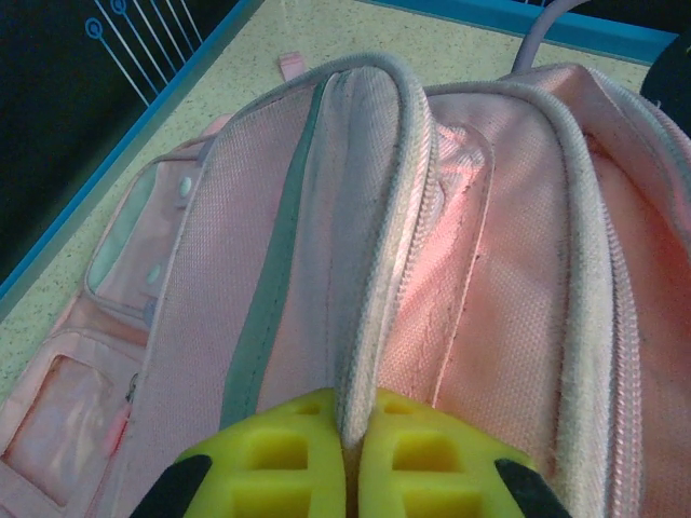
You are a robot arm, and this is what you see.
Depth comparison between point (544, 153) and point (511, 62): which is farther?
point (511, 62)
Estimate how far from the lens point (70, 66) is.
15.1 in
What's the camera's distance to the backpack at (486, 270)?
4.0 in
